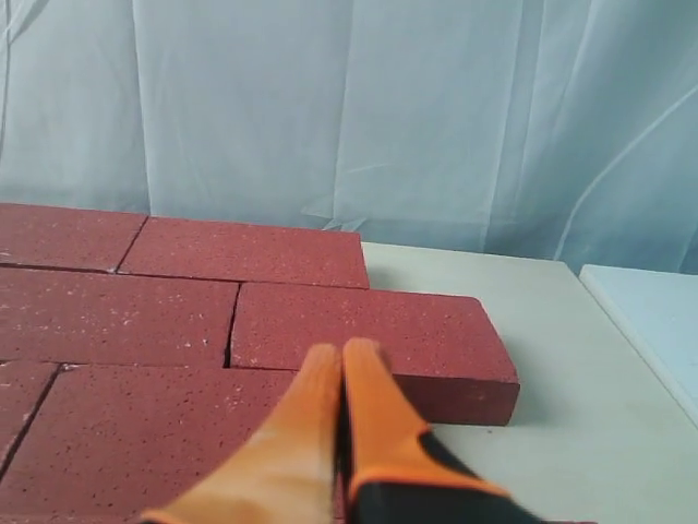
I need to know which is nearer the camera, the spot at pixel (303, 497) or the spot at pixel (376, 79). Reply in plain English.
It's the spot at pixel (303, 497).

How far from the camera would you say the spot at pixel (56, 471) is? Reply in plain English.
Somewhere near 31.6 cm.

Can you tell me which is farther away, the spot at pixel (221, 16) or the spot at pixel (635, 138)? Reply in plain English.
The spot at pixel (635, 138) sits farther back.

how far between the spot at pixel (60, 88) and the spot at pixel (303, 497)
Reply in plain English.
About 71.2 cm, straight-line.

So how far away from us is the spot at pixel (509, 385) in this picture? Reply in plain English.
43.8 cm, roughly.

